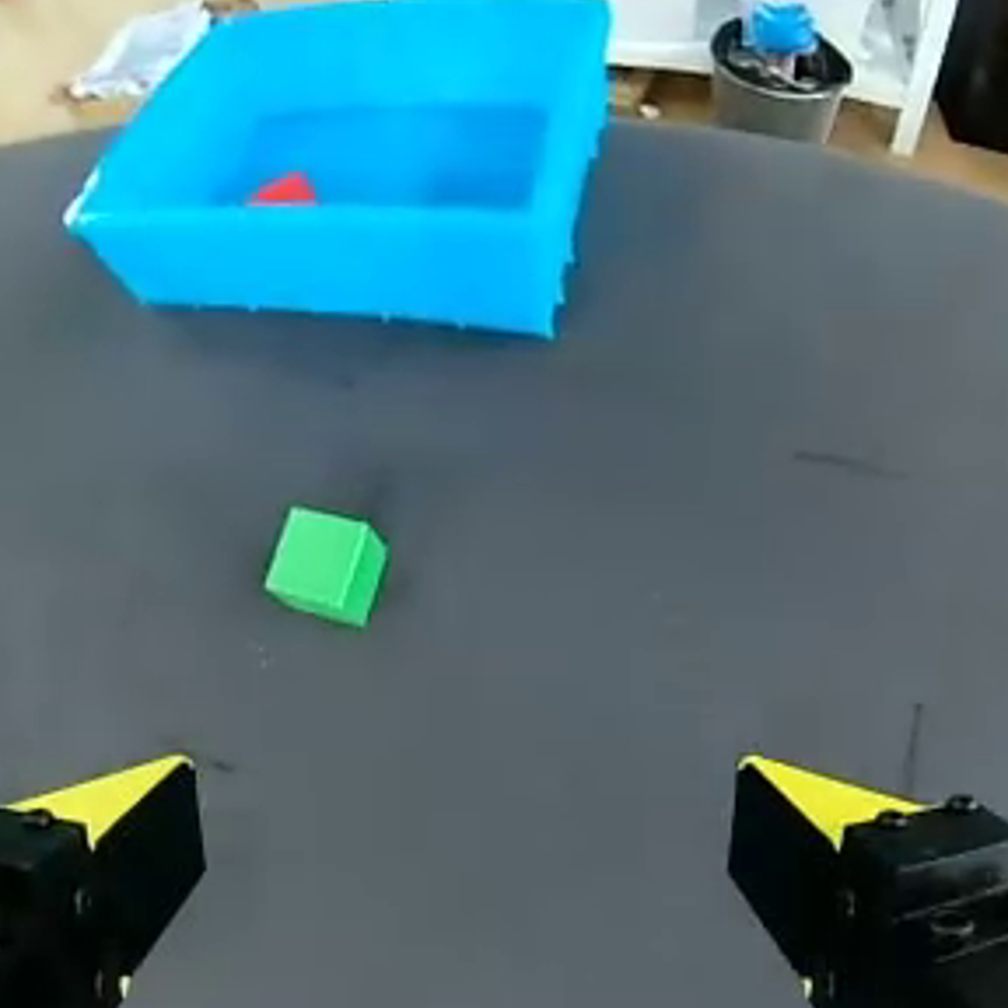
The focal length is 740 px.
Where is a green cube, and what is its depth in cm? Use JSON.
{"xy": [330, 565], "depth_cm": 24.0}
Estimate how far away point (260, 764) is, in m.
0.244
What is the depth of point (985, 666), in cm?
21.9
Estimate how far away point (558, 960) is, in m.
0.206
